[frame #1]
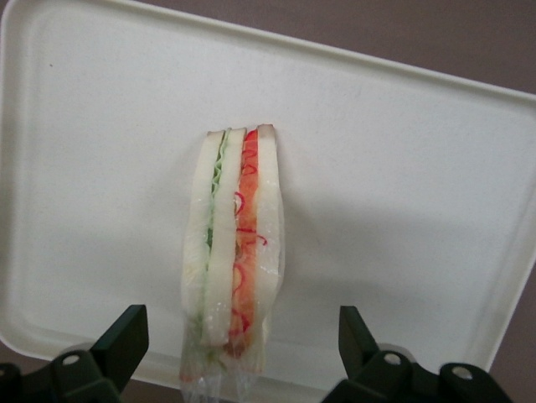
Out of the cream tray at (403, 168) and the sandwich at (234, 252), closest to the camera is the sandwich.
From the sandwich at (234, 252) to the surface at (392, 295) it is 14.3 cm.
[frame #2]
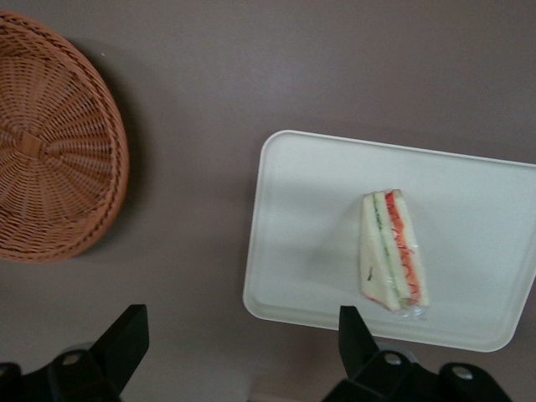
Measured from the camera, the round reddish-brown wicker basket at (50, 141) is 41.5 cm away.
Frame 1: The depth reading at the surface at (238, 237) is 16.7 cm.
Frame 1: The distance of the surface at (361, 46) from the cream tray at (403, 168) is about 8.5 cm.
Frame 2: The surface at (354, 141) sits 40.5 cm from the camera.
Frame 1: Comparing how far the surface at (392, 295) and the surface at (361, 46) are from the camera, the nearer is the surface at (361, 46).
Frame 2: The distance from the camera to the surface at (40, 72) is 39.6 cm.
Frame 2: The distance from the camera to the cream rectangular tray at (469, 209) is 41.6 cm.
